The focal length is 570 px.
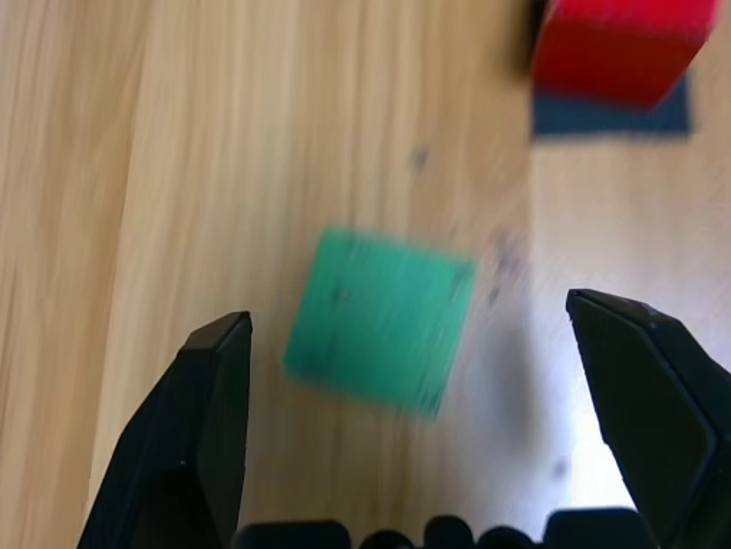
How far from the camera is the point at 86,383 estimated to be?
0.194m

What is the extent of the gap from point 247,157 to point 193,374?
134 mm

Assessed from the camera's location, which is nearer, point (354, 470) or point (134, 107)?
point (354, 470)

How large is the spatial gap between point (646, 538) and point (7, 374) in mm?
211

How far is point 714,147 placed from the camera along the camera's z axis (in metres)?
0.190

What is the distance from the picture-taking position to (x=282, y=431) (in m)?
0.182

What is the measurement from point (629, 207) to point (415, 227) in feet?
0.227

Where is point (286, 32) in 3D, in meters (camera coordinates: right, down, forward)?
(-0.031, -0.094, 0.223)

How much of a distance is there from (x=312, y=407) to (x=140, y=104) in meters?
0.138

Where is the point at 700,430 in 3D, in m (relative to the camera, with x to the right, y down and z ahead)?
(0.046, 0.021, 0.079)

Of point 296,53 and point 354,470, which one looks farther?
point 296,53

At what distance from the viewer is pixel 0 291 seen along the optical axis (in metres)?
0.207

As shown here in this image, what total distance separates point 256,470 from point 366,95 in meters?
0.138

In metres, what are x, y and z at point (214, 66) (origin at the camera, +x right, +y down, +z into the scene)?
(-0.059, -0.081, 0.223)

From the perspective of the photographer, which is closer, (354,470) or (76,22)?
(354,470)

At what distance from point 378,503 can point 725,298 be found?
0.124 metres

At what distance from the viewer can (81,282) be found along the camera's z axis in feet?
0.671

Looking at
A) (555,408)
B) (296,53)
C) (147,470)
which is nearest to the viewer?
(147,470)

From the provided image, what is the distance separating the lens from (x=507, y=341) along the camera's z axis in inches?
7.10

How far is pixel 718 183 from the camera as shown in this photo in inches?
7.34

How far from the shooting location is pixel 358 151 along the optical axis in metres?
0.206

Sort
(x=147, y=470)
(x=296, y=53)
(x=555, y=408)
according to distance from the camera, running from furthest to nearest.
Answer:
1. (x=296, y=53)
2. (x=555, y=408)
3. (x=147, y=470)

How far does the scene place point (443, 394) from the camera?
0.178 m
